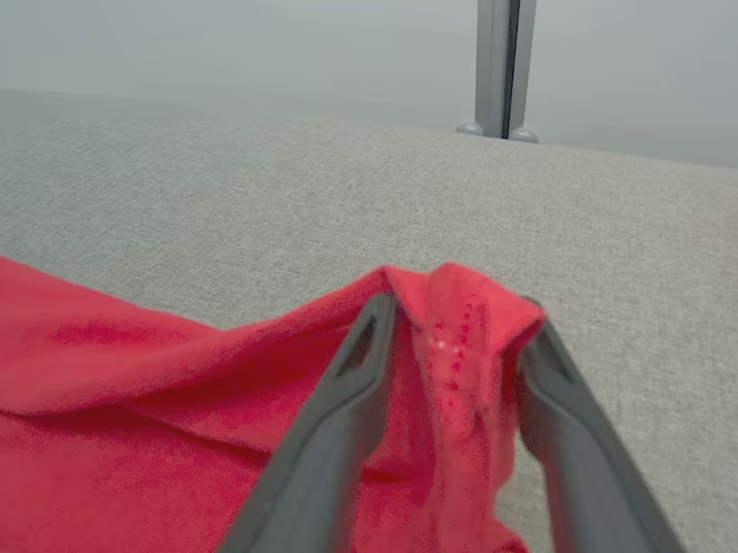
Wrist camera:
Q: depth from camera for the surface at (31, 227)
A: That's 27.7 cm.
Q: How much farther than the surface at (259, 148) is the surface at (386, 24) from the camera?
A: The gap is 26.4 cm.
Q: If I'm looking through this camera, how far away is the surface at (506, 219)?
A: Looks like 24.7 cm.
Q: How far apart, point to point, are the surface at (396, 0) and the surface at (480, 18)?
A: Roughly 10.3 cm in a straight line.
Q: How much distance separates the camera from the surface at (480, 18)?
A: I'd estimate 55.3 cm.
